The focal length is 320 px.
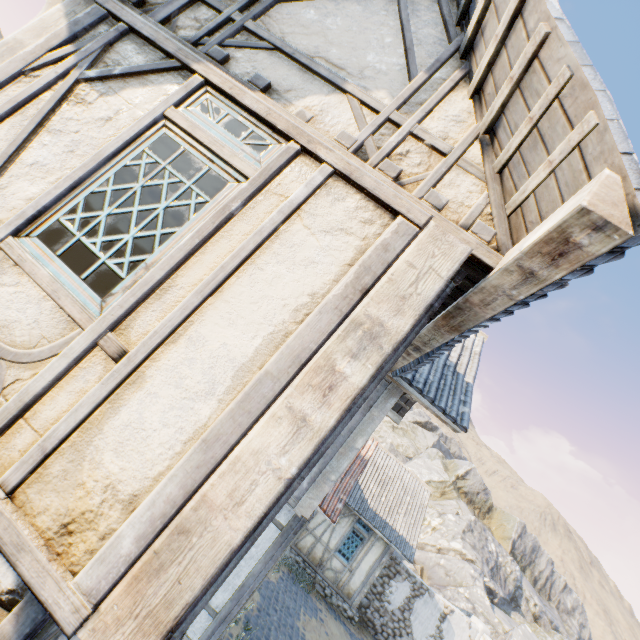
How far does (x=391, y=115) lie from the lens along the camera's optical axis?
2551 mm

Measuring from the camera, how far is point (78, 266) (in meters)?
2.09

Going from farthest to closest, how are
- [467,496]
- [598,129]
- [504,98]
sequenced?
[467,496] > [504,98] > [598,129]

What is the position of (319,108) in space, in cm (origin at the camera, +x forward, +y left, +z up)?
(261, 0, 173)

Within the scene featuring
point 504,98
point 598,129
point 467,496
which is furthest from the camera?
point 467,496

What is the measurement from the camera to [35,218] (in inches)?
85.6

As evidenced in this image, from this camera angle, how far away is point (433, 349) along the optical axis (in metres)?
3.78

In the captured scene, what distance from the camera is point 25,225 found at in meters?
2.15

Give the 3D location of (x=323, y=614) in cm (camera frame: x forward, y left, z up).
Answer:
(1230, -13, -1132)

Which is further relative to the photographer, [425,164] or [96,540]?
[425,164]

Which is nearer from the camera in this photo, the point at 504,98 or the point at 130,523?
the point at 130,523

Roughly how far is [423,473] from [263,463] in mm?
39724

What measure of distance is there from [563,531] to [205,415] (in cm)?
9688

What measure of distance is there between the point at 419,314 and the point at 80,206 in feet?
7.92

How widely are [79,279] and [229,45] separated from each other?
2369 millimetres

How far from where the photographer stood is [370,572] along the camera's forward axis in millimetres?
13961

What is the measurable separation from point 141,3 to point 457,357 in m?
7.55

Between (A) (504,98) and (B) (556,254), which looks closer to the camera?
(B) (556,254)

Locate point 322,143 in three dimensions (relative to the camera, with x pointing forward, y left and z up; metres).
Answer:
(2.31, -0.02, 1.28)

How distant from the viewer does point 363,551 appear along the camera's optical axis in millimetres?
14211

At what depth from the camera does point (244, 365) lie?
1.91m

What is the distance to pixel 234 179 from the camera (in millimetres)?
2283

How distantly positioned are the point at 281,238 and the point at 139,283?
37.2 inches
